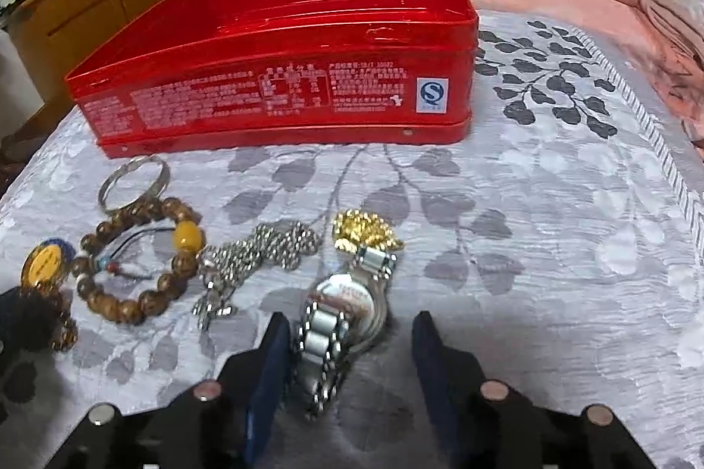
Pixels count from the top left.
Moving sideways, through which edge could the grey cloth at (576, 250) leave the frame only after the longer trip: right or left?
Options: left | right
left
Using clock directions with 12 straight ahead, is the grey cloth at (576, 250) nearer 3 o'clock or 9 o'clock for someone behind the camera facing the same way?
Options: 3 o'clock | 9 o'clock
3 o'clock
